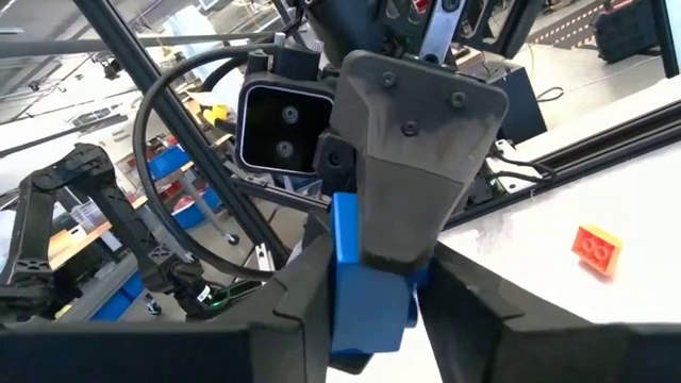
Q1. Please report the distance between the lens and pixel (512, 73). Use m. Roughly is fine. Digits only.
A1. 1.9

Q2. What's the distance to pixel (117, 272) from the camera position, in m? Roughly is fine. Digits only.
A2. 2.4

Q3. How far is pixel (645, 64) from pixel (117, 272), in m? Roughly is fine. Digits only.
A3. 3.9

Q4. closer one? pixel (63, 66) / pixel (71, 180)
A4. pixel (71, 180)

Q5. Which is further off, pixel (619, 35) or pixel (570, 132)?
A5. pixel (619, 35)

Q6. Range to pixel (645, 64), in m? Roughly is fine. Digits only.
A6. 2.4

